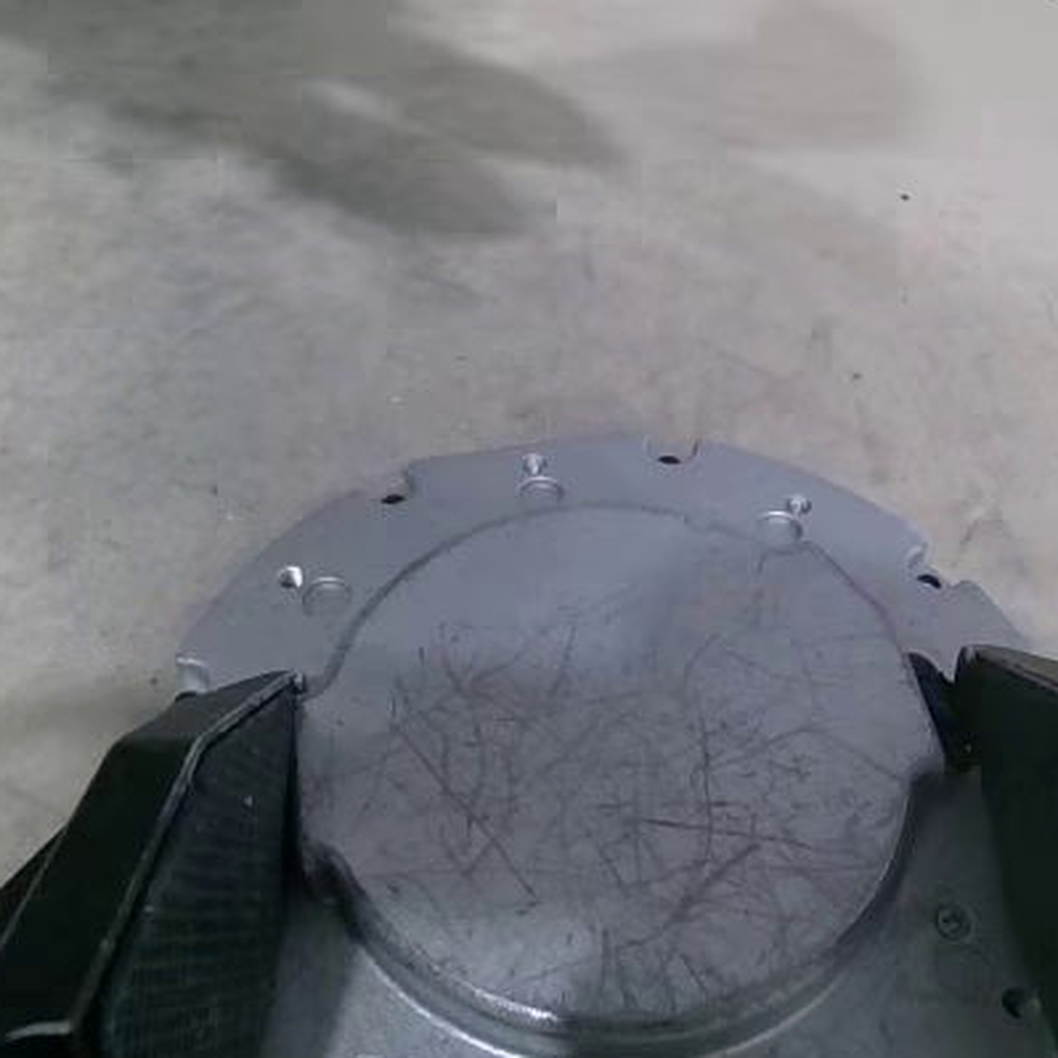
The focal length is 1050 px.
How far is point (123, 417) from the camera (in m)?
0.171
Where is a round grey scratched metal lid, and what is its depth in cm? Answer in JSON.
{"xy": [653, 982], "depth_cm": 8.3}
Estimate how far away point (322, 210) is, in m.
0.205
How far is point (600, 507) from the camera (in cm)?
11.5
